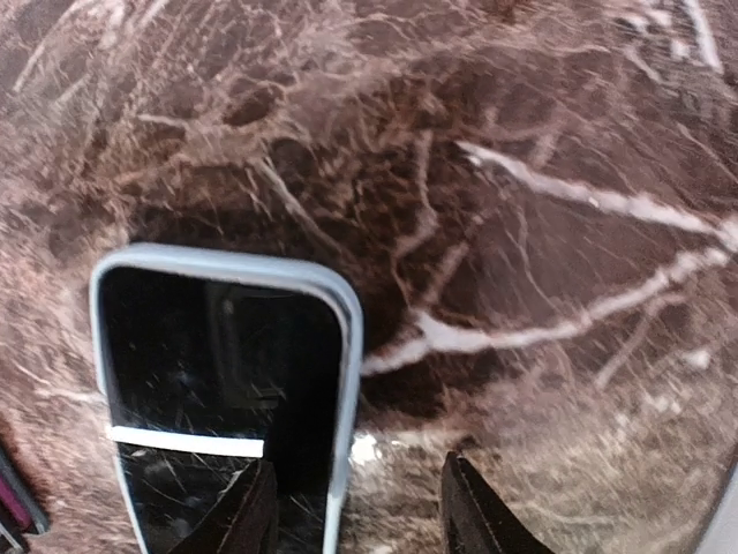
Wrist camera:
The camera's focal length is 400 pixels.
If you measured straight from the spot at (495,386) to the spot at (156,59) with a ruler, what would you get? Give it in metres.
0.131m.
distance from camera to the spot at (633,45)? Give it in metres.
0.077m.
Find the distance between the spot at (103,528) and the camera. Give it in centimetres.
13.2cm.
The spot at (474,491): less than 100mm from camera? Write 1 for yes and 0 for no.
1
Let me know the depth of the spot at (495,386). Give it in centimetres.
9.9cm.
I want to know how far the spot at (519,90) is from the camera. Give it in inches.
3.3in.
